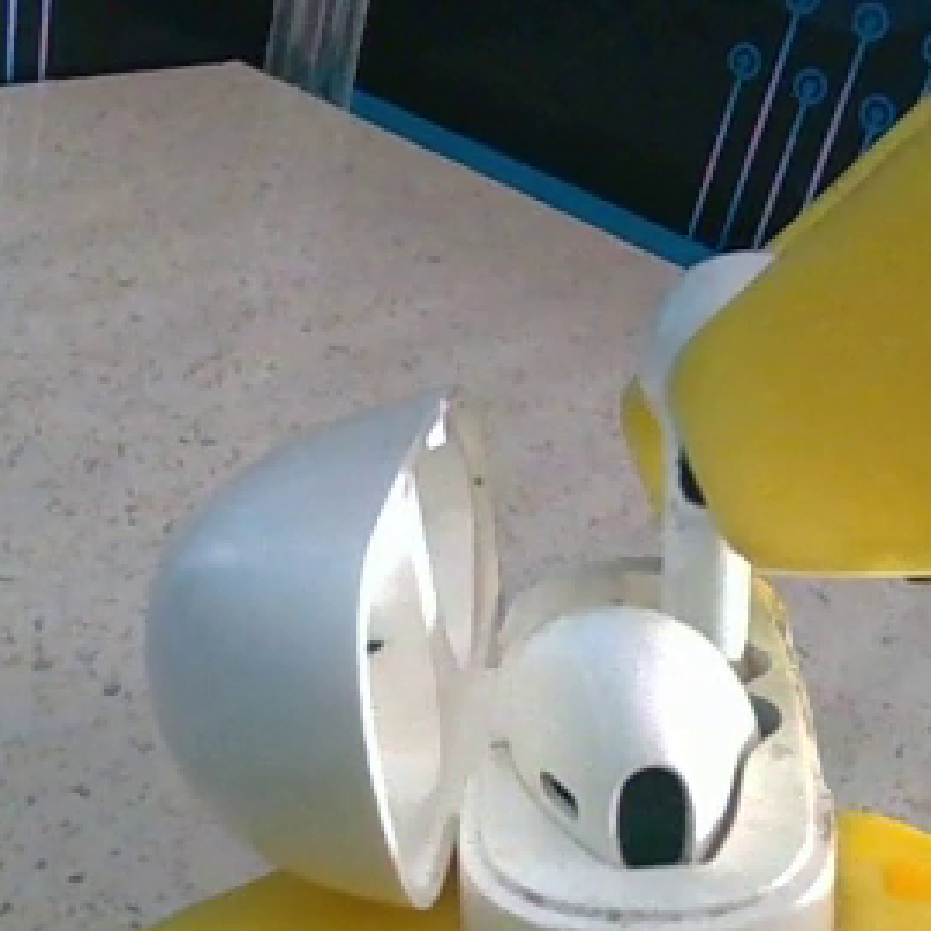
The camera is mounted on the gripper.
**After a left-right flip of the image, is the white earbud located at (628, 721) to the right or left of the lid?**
left

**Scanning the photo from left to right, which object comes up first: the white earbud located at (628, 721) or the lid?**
the lid

